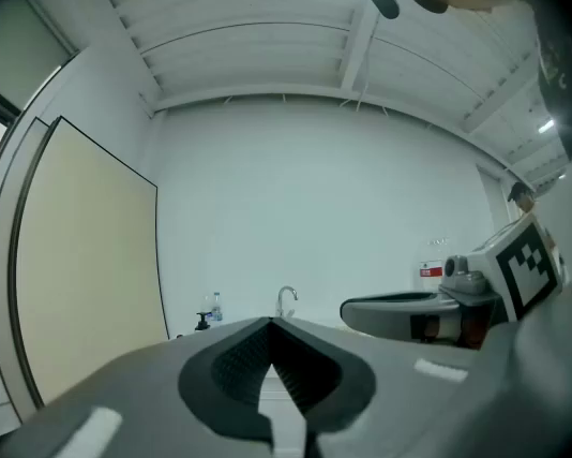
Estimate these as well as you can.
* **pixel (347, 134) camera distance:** 53.9 in
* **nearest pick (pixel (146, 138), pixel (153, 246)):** pixel (153, 246)
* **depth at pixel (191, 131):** 50.7 in
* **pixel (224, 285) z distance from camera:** 38.9 in
